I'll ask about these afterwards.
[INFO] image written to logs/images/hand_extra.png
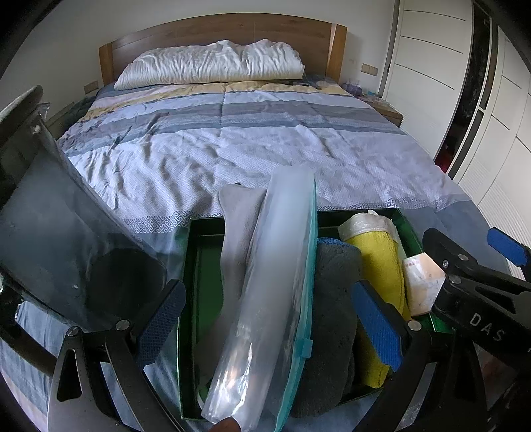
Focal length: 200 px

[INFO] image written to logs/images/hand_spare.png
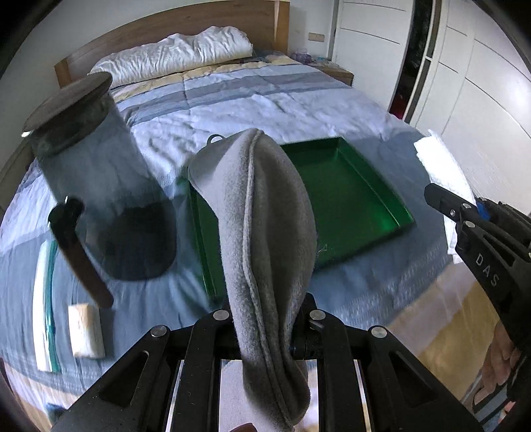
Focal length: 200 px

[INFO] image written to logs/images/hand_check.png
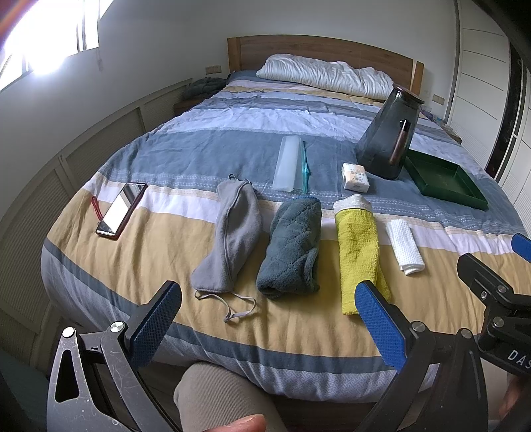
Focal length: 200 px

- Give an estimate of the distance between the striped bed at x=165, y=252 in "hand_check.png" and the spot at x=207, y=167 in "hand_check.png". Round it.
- 24 centimeters
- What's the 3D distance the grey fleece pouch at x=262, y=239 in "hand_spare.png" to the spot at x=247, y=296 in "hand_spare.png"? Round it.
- 2 centimeters
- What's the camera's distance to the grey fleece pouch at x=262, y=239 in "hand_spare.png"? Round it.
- 8 centimeters
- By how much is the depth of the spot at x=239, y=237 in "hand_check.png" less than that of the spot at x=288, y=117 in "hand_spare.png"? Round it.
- 16 centimeters
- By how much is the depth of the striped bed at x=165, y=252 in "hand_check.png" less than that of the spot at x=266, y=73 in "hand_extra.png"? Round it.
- 51 centimeters
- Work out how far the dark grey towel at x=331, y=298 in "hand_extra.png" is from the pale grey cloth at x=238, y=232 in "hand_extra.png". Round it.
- 11 centimeters
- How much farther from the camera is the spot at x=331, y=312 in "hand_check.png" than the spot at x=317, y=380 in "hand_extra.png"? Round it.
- 14 centimeters
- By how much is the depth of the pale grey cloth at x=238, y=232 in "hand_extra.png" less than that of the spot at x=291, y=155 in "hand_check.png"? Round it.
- 29 centimeters
